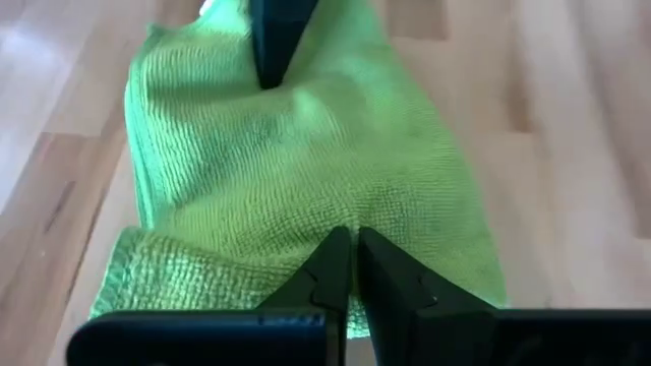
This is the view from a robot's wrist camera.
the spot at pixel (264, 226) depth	11.6 cm
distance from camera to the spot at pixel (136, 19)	20.1 cm
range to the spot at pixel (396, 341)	6.8 cm
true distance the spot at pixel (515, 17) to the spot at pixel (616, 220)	14.6 cm
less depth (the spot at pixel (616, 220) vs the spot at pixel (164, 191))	The spot at pixel (164, 191)
